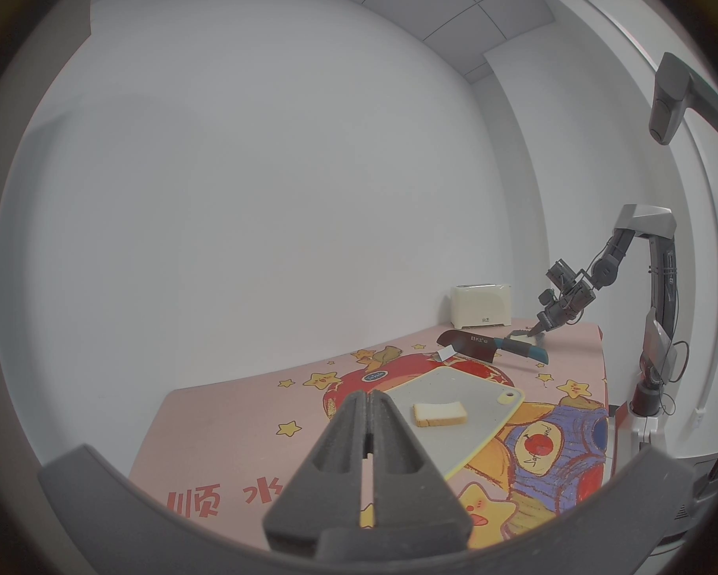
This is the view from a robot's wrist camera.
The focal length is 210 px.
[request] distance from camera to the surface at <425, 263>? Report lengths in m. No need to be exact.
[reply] 0.78 metres
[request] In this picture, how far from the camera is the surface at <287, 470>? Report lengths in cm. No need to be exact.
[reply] 18 centimetres
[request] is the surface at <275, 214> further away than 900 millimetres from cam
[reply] No
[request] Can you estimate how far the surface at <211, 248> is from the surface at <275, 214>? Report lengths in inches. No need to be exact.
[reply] 7 inches
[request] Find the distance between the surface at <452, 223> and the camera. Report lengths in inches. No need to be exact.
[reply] 35 inches
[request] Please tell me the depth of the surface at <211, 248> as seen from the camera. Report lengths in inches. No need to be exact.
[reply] 16 inches
